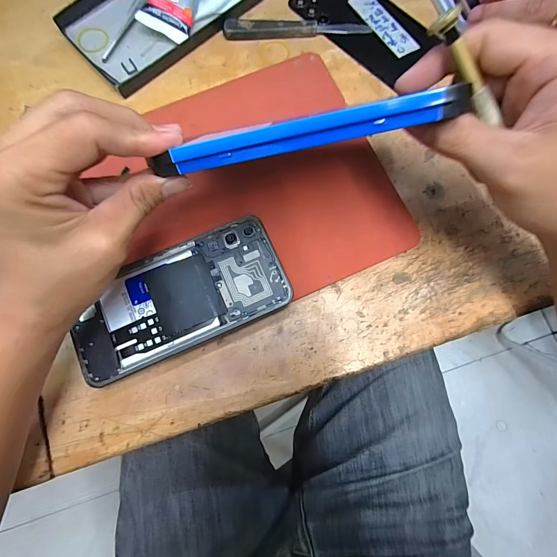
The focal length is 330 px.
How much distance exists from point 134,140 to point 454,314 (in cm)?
24.7

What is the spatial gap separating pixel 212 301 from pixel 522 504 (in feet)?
3.584

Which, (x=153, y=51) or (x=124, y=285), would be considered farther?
(x=153, y=51)

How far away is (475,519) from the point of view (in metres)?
0.852

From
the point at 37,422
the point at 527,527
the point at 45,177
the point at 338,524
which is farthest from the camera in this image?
the point at 527,527

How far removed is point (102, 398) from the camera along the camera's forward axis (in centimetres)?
23.9

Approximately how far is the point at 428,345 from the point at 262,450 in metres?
0.255

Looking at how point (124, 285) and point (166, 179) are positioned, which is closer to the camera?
point (166, 179)

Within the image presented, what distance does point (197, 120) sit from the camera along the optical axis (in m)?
0.281

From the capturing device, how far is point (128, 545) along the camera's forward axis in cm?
31.7

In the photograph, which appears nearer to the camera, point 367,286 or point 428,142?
point 428,142

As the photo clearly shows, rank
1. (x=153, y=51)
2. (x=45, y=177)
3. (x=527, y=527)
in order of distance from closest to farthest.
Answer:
(x=45, y=177), (x=153, y=51), (x=527, y=527)

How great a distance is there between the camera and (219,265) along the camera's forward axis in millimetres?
247

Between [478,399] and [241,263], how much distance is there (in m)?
0.970

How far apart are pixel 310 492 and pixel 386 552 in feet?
0.315

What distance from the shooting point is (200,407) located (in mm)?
240

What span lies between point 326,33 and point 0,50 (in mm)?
296

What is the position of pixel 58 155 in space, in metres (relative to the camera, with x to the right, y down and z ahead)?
(-0.095, -0.053, 0.140)

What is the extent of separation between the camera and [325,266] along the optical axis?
0.839 feet

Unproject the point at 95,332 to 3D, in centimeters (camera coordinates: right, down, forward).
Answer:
(-13.3, 4.0, 23.7)

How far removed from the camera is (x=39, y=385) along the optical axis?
0.189 meters

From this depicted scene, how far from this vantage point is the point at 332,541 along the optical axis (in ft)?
1.093

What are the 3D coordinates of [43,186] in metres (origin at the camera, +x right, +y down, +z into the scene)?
(-0.102, -0.040, 0.141)
